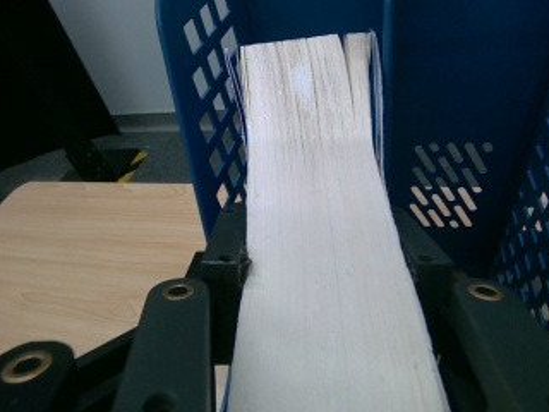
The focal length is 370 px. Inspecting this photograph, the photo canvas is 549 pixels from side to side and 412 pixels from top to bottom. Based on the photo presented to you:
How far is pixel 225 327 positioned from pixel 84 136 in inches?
64.98

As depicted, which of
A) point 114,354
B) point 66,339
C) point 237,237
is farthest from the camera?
point 66,339

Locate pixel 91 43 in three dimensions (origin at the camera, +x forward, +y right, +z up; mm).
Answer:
(1478, -726, 645)

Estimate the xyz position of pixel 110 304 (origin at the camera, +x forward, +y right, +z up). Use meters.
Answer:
(0.382, -0.168, -0.101)

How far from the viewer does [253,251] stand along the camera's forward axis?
0.279ft

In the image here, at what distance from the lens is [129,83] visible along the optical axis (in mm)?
1593

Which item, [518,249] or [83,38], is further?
[83,38]

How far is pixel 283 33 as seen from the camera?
0.217 meters

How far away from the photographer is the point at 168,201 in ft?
1.562

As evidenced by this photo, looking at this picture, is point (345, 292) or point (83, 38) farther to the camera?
point (83, 38)

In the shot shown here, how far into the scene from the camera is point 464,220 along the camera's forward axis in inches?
11.36

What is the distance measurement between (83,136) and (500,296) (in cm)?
167.4

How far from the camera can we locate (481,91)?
0.213 m

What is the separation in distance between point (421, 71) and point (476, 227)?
0.141 m

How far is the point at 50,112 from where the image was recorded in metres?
1.384

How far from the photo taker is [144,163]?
61.62 inches

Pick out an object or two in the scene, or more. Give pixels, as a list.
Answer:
- page block [311,129]

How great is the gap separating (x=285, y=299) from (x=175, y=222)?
39.2 centimetres
